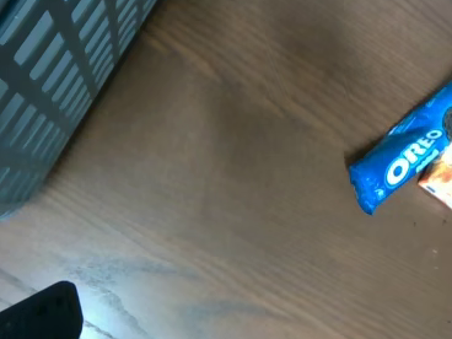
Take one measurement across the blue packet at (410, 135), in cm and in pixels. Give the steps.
Actual size ≈ 5.6 cm
Endpoints: (399, 122), (432, 160)
Apparent size = √((432 - 399)² + (160 - 122)²) = 50 px
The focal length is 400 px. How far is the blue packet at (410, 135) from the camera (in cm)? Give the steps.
Distance from the camera = focal length × actual size / apparent size = 400 × 5.6 / 50 = 44.8 cm
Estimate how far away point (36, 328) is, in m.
0.082
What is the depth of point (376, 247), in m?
0.424
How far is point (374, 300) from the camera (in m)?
0.417
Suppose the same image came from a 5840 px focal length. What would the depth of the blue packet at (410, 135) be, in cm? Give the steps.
Distance from the camera = focal length × actual size / apparent size = 5840 × 5.6 / 50 = 654.1 cm
